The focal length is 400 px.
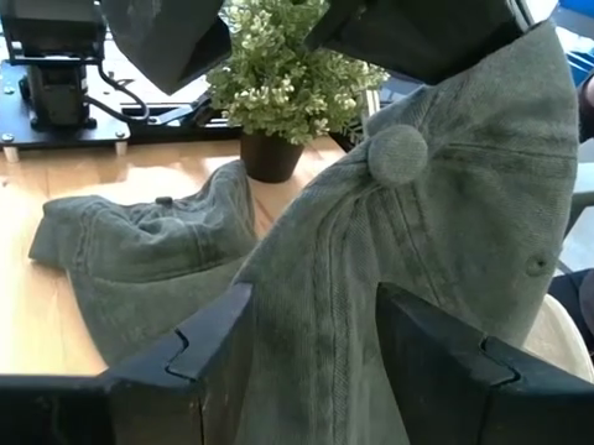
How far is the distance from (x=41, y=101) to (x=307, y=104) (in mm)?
272

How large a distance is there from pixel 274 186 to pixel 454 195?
0.358 meters

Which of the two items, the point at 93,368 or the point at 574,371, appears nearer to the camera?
the point at 93,368

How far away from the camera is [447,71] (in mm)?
128

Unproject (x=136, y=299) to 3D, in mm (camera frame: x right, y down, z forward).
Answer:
(-111, 53, 269)

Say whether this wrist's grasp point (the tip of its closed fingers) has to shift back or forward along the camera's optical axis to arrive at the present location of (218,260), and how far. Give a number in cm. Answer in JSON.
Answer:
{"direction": "forward", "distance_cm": 18.7}

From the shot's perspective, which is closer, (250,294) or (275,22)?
(250,294)

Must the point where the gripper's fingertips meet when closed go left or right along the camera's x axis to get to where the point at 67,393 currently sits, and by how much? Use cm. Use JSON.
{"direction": "left", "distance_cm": 2.3}

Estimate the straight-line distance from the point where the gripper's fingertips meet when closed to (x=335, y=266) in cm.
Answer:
1.2

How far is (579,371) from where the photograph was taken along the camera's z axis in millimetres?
290

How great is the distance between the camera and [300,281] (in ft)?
0.370

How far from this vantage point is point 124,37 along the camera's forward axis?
7.1 cm

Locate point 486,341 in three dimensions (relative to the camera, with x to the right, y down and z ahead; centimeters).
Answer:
(3.3, 2.1, 7.1)

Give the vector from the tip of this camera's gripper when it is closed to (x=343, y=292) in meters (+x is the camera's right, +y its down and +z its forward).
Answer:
(0.009, 0.000, 0.005)

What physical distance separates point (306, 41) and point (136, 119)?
39.3 cm

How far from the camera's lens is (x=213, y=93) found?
0.373m

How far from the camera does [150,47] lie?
7.0 cm

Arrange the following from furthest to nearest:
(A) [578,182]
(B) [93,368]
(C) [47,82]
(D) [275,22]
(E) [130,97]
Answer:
(A) [578,182] > (E) [130,97] > (C) [47,82] > (D) [275,22] > (B) [93,368]

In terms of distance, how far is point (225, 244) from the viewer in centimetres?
30.2

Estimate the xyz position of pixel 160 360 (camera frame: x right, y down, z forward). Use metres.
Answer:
(-0.021, 0.022, 0.061)

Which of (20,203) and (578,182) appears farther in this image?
(578,182)

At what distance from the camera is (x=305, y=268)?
113 millimetres

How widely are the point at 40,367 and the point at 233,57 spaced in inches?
11.14

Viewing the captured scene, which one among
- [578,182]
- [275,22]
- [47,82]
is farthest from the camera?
[578,182]

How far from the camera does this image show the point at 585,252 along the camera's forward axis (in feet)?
6.233

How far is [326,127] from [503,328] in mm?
275
